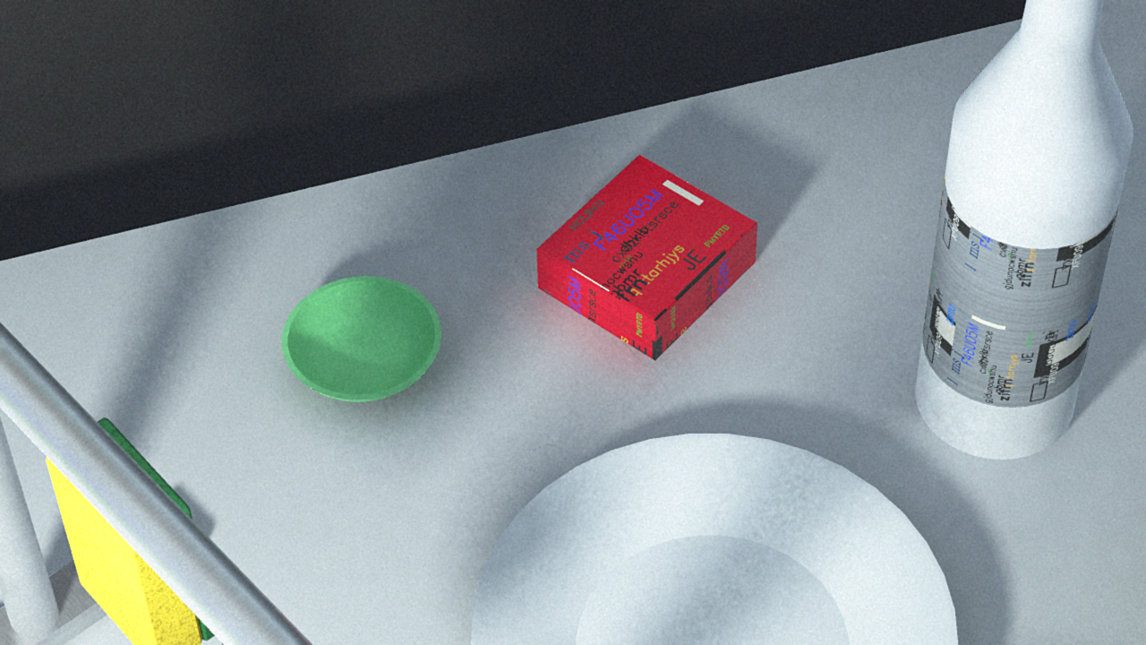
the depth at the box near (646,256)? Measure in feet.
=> 4.2 ft
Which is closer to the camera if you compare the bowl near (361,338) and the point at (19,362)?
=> The point at (19,362)
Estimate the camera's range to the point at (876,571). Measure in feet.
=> 3.8 ft
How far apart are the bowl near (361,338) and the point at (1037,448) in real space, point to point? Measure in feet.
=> 1.1 ft
